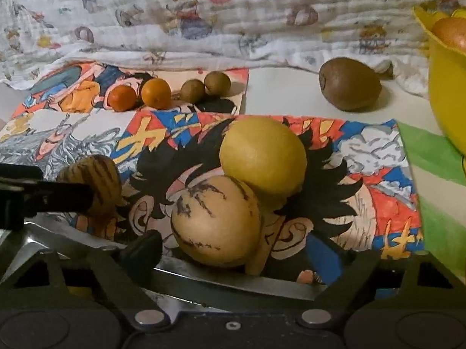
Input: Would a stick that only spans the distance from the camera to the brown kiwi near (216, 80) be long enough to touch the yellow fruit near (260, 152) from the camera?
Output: yes
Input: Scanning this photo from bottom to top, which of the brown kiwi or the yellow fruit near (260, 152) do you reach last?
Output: the brown kiwi
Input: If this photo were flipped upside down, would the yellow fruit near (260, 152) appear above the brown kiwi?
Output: yes
